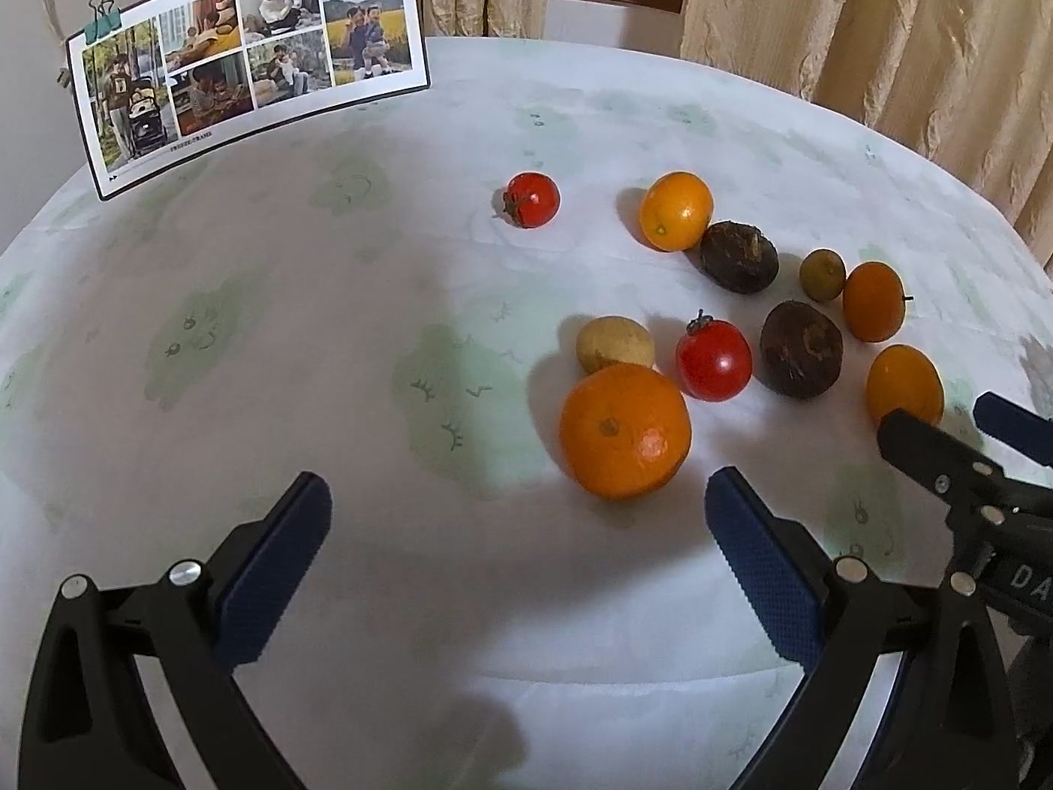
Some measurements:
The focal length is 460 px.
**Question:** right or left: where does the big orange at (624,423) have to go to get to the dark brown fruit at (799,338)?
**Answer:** right

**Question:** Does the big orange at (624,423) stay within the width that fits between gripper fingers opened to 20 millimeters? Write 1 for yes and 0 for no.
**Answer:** 0

